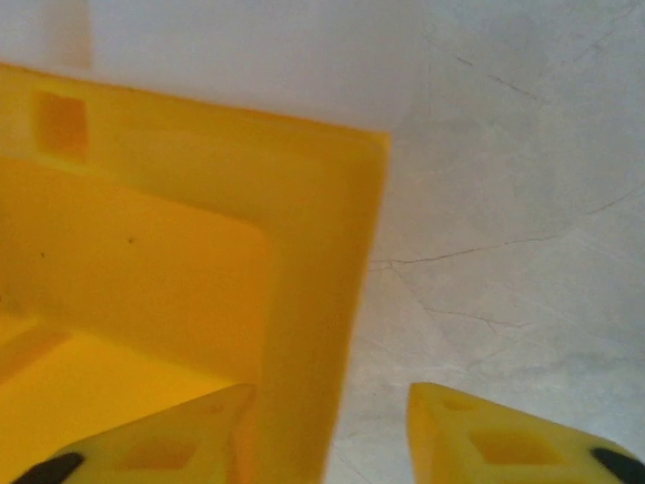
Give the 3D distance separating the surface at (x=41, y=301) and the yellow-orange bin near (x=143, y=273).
Approximately 4.7 cm

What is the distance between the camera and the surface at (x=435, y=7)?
Approximately 10.2 cm

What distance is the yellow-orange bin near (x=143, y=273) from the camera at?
Approximately 14.2 cm

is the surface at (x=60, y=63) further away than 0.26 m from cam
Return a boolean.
False

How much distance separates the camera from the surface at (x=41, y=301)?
Approximately 15.7 cm

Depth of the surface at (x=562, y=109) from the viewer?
Approximately 10.1 cm

